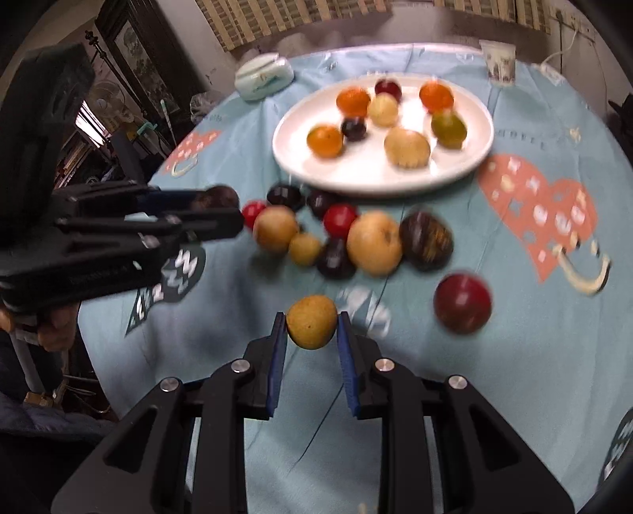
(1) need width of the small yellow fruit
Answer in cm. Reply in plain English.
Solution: Close to 2.4cm.
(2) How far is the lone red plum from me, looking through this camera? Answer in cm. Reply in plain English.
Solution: It's roughly 11.9cm from the lens.
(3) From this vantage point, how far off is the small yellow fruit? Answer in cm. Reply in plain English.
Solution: I'd say 10.8cm.
